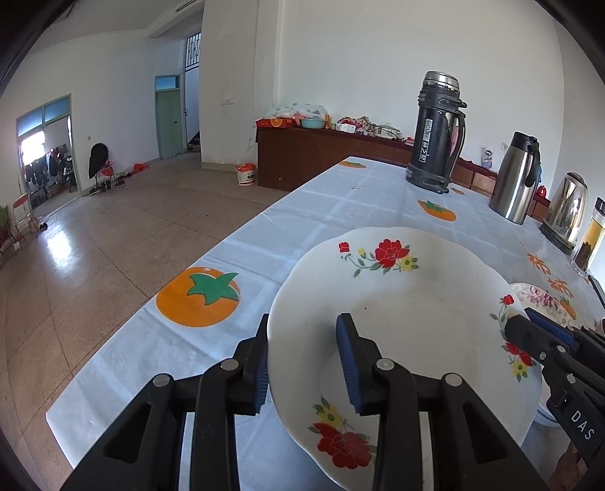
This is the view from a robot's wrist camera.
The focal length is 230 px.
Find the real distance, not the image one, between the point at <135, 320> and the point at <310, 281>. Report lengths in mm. Around 168 millimeters.
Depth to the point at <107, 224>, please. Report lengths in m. Around 1.967 meters.
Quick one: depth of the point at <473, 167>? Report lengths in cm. Around 168.2 centimeters.
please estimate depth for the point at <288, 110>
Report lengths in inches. Around 88.2 inches.
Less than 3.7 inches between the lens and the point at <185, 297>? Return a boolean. False
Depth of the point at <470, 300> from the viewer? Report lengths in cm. Around 13.8 centimeters.
